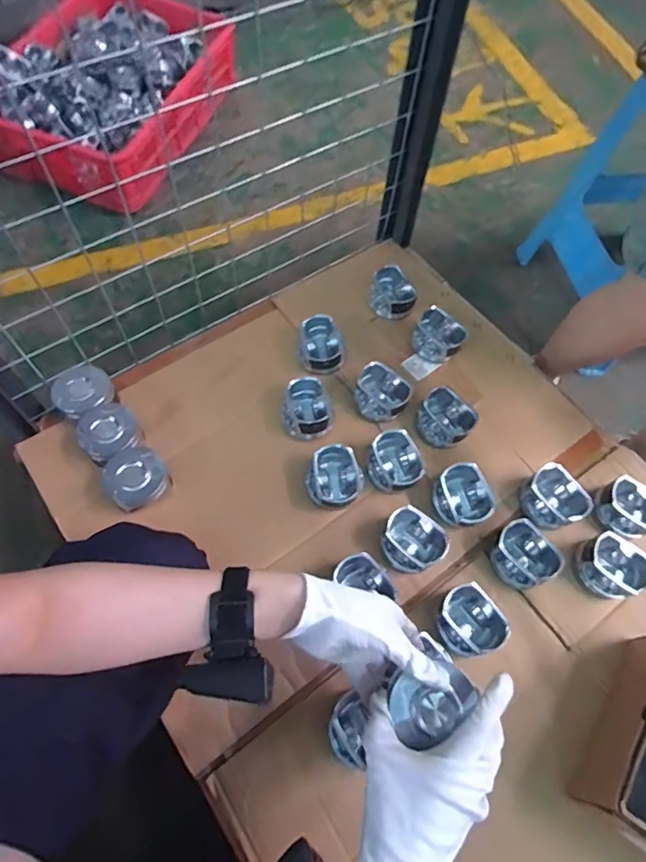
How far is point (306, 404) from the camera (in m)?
0.69
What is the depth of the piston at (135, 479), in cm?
64.8
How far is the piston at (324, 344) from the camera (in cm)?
77.1
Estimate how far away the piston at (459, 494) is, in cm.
66.7
